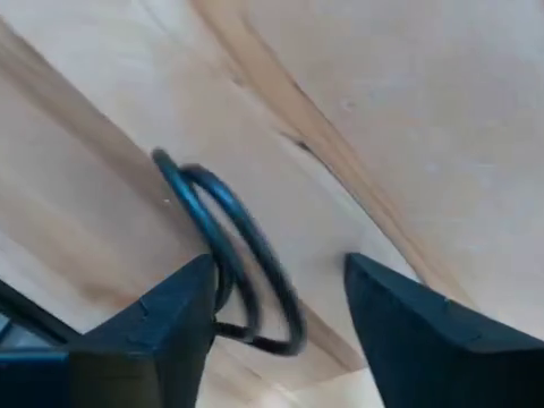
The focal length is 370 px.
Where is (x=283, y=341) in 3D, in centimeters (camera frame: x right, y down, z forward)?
(0.4, 5.3, 14.0)

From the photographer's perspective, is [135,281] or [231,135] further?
[135,281]

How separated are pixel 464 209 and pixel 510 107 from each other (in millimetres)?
29

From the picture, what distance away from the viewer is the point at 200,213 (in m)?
0.105

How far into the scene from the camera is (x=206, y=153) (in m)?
0.104

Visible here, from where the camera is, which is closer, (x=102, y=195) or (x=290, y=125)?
(x=290, y=125)

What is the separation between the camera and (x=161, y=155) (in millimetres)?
102

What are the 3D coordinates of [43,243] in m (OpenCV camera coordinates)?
(-0.089, 0.015, 0.137)

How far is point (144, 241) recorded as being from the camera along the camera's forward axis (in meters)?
0.129

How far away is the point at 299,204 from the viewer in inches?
4.34

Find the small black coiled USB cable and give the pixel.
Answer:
[234, 255]

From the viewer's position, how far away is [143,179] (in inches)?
4.43

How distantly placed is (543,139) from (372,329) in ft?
0.199

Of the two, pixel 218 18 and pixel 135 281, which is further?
pixel 135 281

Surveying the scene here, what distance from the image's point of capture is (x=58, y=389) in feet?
0.111

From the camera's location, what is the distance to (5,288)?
15.4cm

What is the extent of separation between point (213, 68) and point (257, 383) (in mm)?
146

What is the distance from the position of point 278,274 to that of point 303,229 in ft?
0.054
